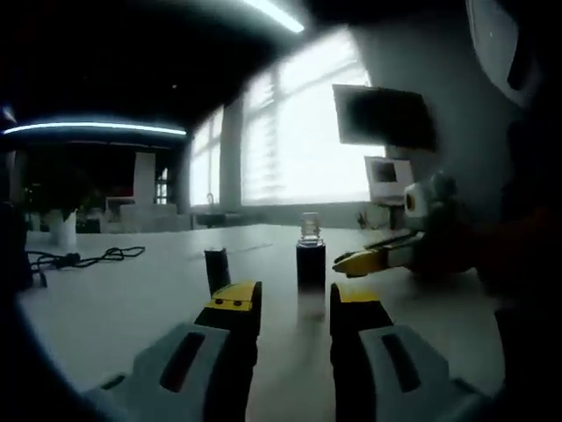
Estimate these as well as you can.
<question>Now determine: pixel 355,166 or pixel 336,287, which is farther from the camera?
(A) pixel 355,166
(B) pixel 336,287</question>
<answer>A</answer>
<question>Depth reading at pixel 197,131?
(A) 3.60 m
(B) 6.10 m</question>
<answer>A</answer>
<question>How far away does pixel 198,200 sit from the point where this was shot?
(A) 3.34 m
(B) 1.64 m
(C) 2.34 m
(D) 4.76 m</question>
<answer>A</answer>
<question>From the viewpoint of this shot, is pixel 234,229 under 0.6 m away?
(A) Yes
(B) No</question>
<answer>B</answer>
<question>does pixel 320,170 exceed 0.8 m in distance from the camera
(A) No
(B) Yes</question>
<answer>B</answer>
